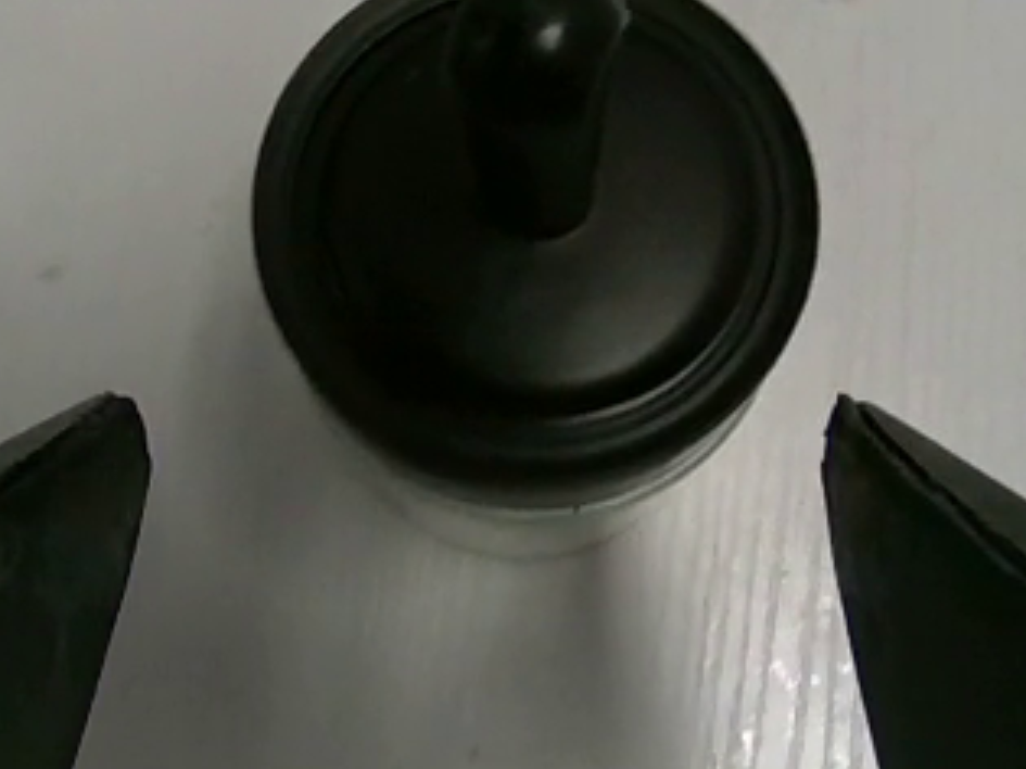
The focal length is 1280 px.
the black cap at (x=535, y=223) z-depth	12.9 cm
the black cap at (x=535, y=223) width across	6.2 cm
